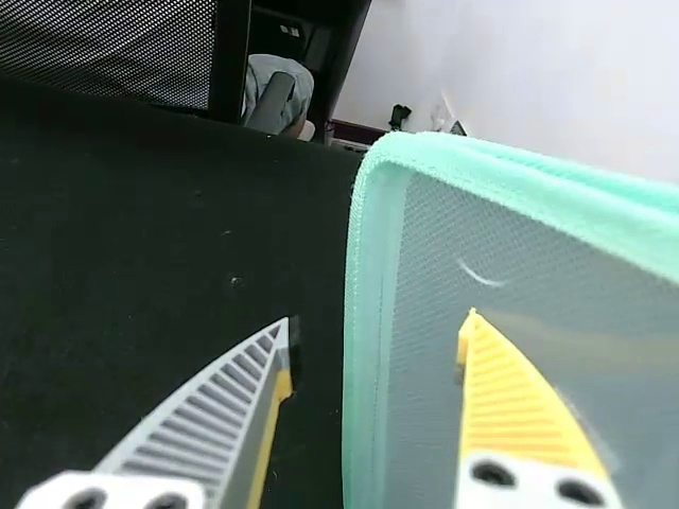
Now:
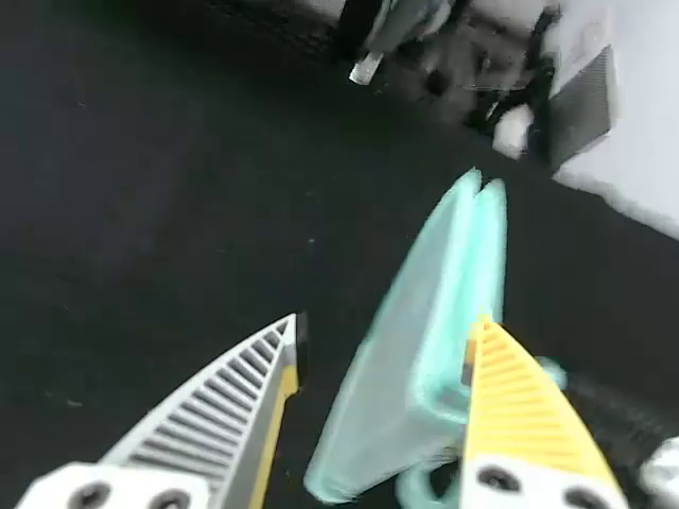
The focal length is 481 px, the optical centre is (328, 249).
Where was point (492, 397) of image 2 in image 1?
on the gripper
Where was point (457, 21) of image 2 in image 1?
[324, 134]
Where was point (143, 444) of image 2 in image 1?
on the gripper
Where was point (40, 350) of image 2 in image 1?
out of view
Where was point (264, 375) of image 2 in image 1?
on the gripper
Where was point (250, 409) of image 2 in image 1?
on the gripper
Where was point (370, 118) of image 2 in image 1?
[265, 160]
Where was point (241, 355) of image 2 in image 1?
on the gripper
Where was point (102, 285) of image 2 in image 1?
out of view
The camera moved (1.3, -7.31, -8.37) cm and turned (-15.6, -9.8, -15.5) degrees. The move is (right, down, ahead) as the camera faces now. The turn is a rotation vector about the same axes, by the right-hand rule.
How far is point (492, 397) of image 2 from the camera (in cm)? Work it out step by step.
Same point in image 1: it moves with the camera, so can't triangulate
Estimated depth ≈ 9.7 cm
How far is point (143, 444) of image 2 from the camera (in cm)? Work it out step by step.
Same point in image 1: it moves with the camera, so can't triangulate
Estimated depth ≈ 8.3 cm
